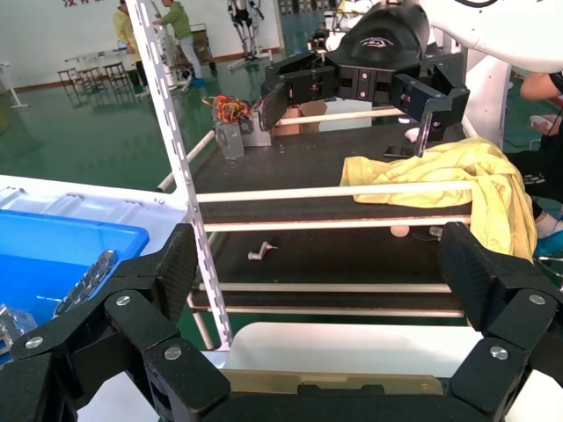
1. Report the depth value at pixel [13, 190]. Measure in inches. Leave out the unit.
30.4
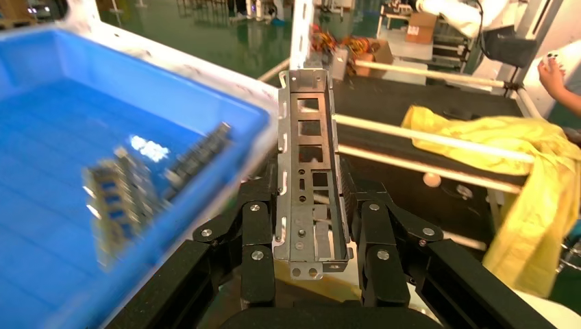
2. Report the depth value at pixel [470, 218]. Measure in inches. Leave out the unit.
53.8
